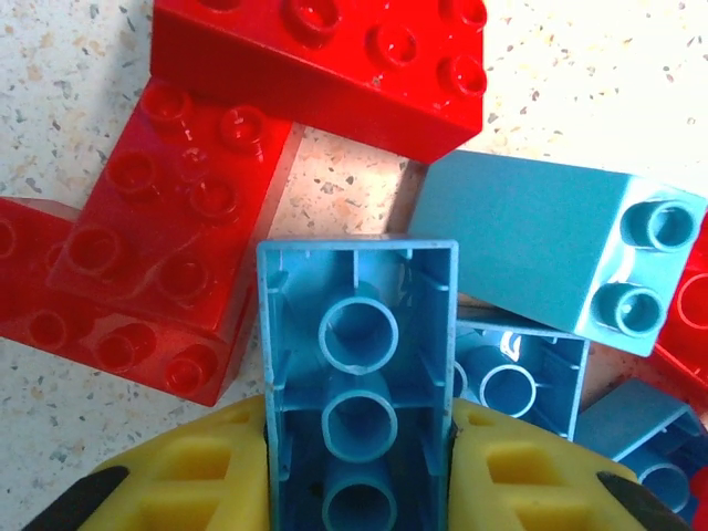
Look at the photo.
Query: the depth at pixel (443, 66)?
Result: 83 millimeters
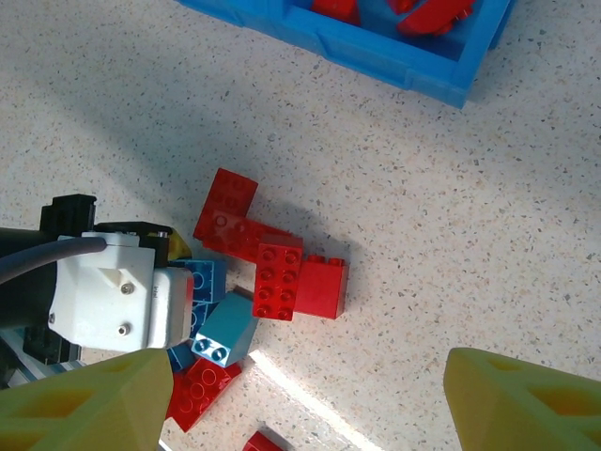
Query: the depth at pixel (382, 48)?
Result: 244 millimeters
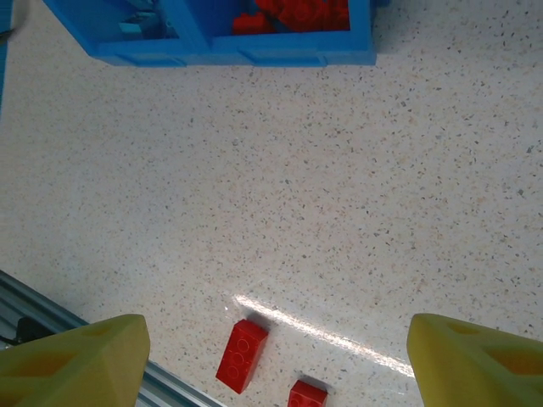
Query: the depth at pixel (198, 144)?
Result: 371 millimeters
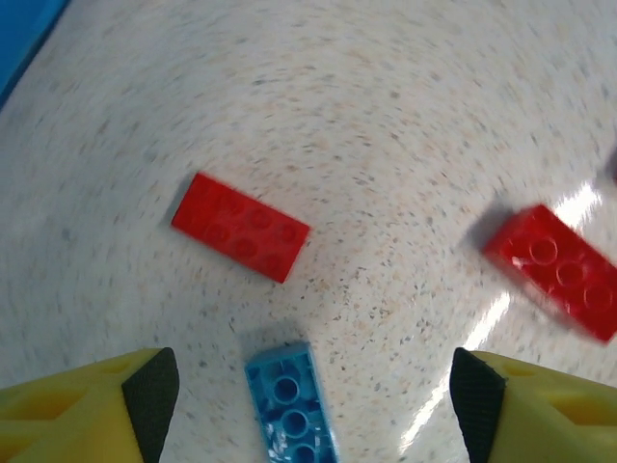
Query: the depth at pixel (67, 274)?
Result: 206 millimeters
